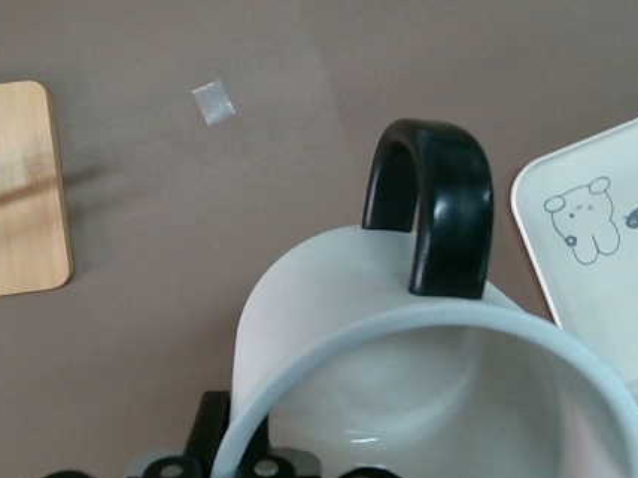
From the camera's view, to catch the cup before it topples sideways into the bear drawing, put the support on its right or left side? right
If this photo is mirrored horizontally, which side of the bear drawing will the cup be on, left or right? right
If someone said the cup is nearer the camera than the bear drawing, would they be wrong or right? right
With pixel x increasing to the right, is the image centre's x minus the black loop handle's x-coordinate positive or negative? negative
